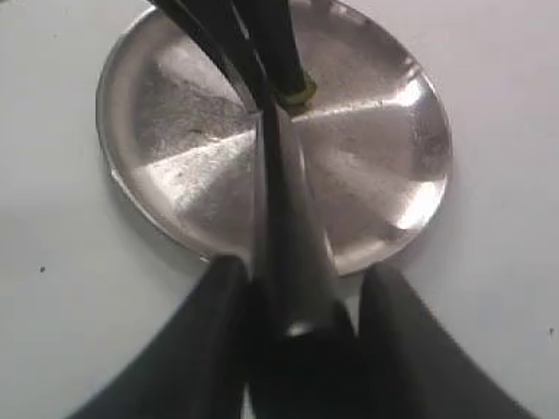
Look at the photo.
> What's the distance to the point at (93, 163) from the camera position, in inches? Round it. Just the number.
20
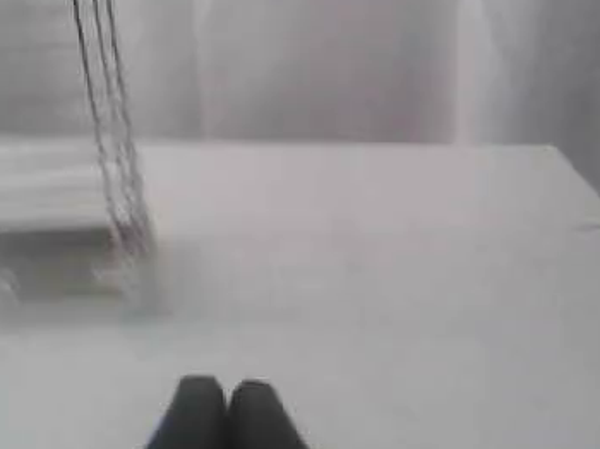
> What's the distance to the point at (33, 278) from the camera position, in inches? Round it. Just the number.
22
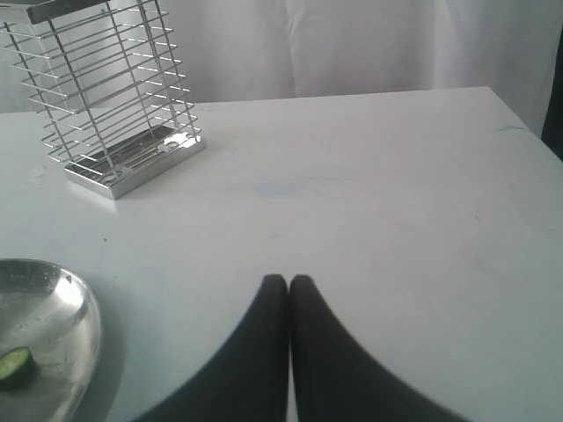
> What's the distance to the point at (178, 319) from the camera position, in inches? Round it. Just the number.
13
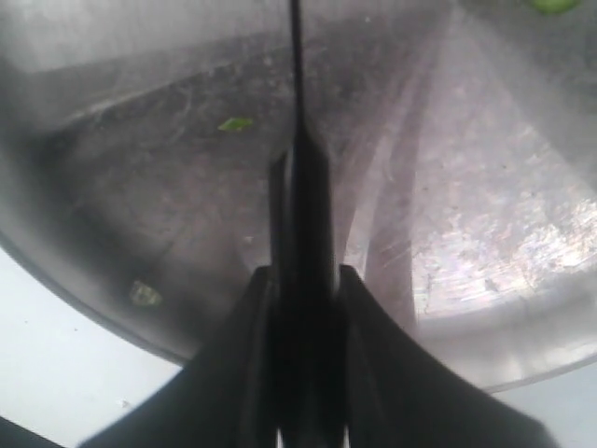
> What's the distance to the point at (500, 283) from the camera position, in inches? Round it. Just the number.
6
